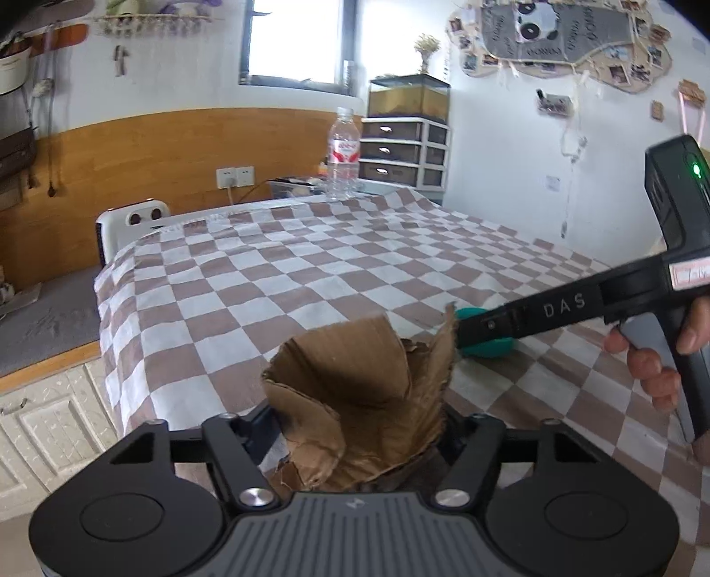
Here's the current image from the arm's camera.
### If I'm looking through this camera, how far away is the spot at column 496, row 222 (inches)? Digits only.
45.7

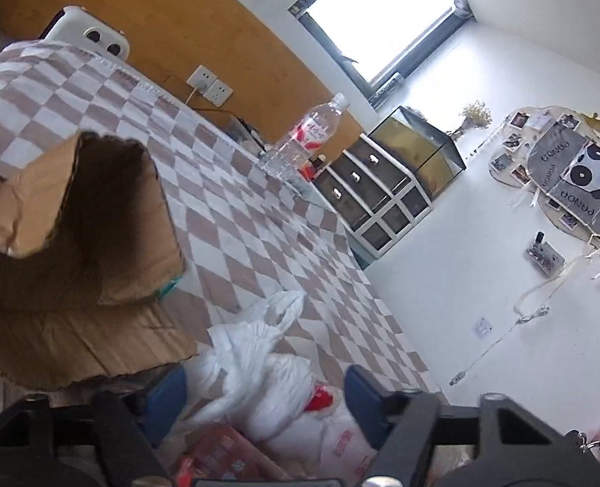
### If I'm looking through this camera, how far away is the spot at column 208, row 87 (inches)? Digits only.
51.9

